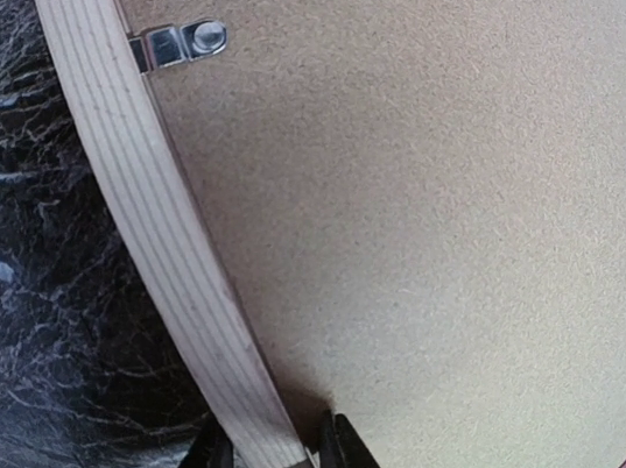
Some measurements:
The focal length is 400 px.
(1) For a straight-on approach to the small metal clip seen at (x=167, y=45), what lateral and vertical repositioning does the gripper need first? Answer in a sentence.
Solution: That's 2.4cm to the left and 8.9cm up.
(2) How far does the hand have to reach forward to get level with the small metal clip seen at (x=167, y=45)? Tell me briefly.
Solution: Estimated 2.4cm.
